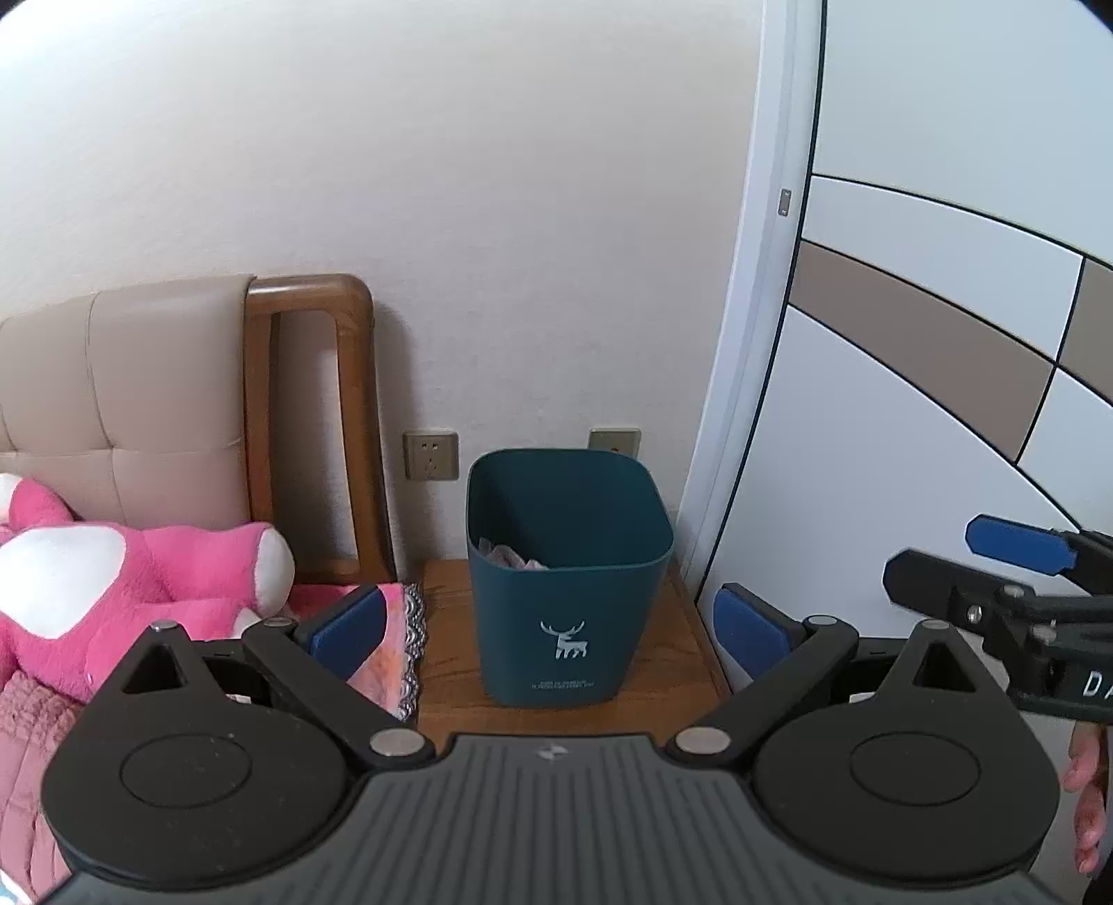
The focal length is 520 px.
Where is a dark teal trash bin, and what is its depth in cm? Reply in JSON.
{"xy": [569, 578], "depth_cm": 46.6}
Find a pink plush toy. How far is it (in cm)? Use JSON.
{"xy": [126, 585], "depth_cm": 44.4}
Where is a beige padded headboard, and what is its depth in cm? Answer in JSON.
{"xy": [126, 390], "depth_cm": 49.0}
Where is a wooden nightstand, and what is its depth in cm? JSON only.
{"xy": [453, 669], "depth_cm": 66.1}
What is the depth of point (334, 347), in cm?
57.6
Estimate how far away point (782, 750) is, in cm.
5.6
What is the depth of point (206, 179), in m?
0.46
